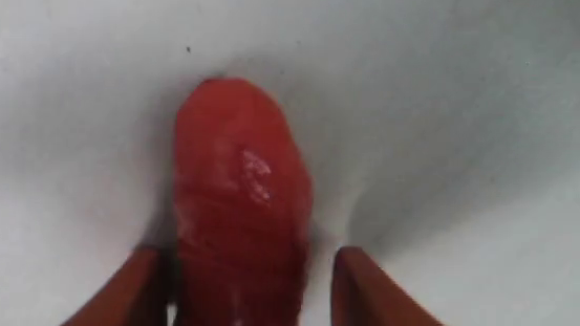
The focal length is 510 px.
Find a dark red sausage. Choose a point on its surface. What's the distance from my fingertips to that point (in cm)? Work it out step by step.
Where the fingertips would meet: pixel (250, 289), depth ≈ 12.0 cm
Dark red sausage: pixel (242, 208), depth ≈ 9.8 cm
Forward = object depth − fingertip depth = 9.8 − 12.0 = -2.2 cm
Right of the fingertips ≈ -0.2 cm
Down from the fingertips ≈ -2.1 cm
Total distance = √(forward² + right² + down²) = √((-2.2)² + (-0.2)² + (-2.1)²) = 3.0 cm
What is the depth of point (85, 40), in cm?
10.3
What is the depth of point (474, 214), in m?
0.138
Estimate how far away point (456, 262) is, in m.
0.144
